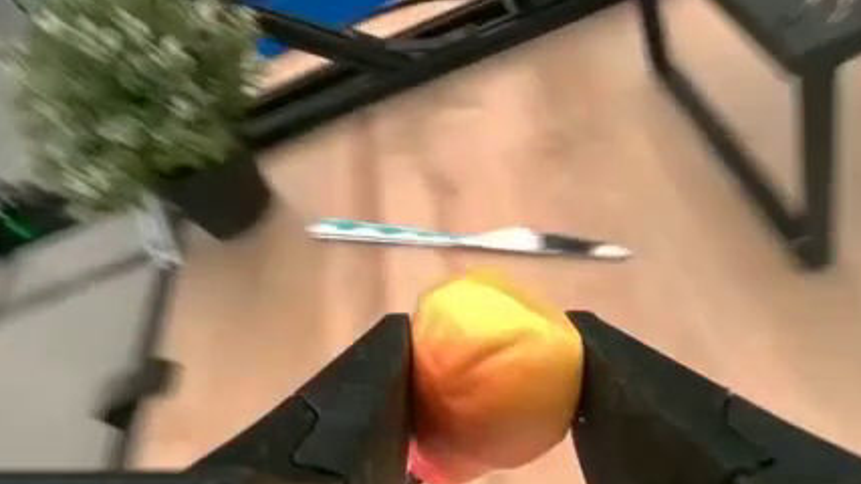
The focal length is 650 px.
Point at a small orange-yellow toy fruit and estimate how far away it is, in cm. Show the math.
Location: (495, 341)
Edge pixels: (495, 469), (498, 278)
Apparent span = √((498 - 495)² + (469 - 278)²) = 191 px
True span ≈ 2.7 cm
Depth = focal length · true span / apparent span = 650 · 2.7 / 191 = 9.2 cm
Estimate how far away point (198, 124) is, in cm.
41.5
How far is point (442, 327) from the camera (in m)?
0.090
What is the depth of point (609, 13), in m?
0.536
